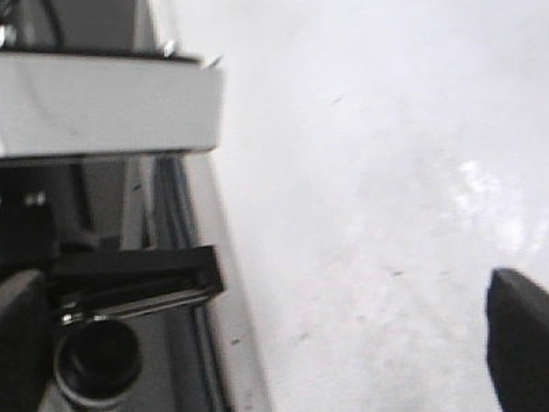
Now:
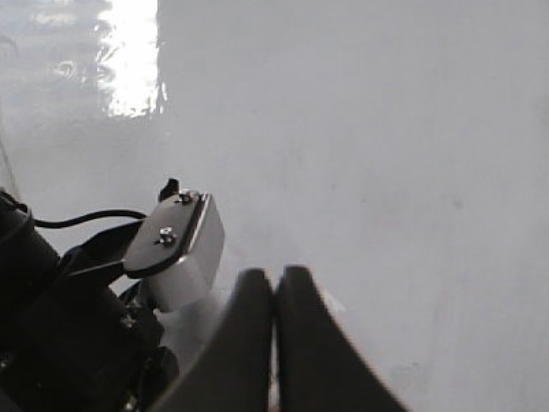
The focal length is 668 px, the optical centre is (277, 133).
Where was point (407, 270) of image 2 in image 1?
out of view
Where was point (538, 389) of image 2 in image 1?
out of view
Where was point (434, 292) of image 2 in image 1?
out of view
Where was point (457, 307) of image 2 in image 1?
out of view
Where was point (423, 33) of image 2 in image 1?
out of view
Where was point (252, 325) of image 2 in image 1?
on the gripper
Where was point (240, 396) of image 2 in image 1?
on the gripper
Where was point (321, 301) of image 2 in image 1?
on the gripper
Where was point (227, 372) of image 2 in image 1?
on the gripper
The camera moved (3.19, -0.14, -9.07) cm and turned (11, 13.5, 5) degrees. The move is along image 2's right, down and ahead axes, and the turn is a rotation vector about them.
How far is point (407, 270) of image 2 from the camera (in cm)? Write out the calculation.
Match in image 1: out of view, so can't triangulate
Depth ~ 35.7 cm
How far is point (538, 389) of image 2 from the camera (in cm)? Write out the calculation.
Match in image 1: out of view, so can't triangulate
Depth ~ 29.7 cm
